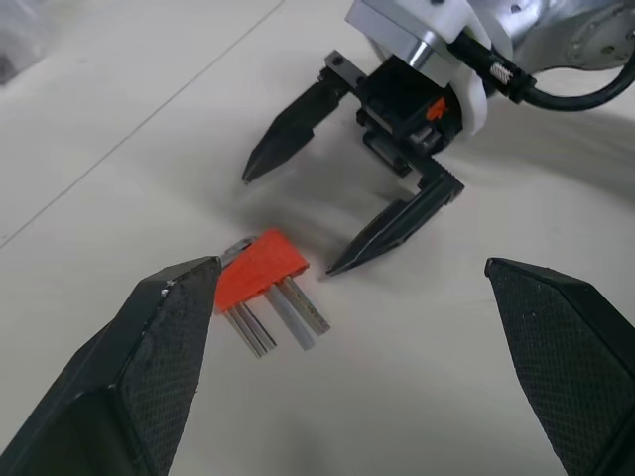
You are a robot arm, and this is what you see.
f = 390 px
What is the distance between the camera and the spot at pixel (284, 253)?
About 0.204 meters
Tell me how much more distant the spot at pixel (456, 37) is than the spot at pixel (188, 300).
About 0.065 meters
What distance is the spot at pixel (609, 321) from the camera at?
About 0.065 meters
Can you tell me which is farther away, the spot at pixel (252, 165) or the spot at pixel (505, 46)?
The spot at pixel (252, 165)
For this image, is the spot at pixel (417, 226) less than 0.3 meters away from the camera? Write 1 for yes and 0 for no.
1
